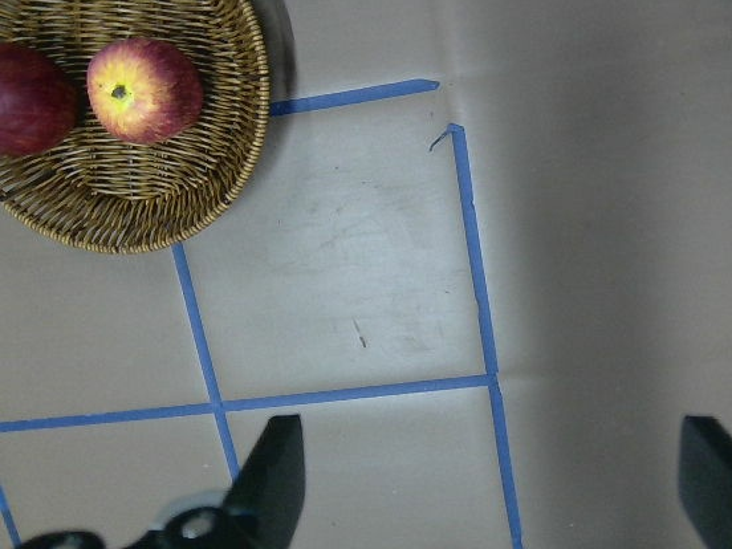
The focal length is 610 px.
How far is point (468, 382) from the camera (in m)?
0.498
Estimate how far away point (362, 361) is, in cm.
50.3
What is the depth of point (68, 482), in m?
0.557
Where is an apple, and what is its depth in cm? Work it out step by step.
Position in the image: (142, 84)
Opposite edges: (134, 39), (155, 143)
Size in pixels = √((155 - 134)² + (143 - 39)²) = 106 px
Physical size ≈ 6.8 cm
Depth = focal length · physical size / size in pixels = 610 · 6.8 / 106 = 39.1 cm
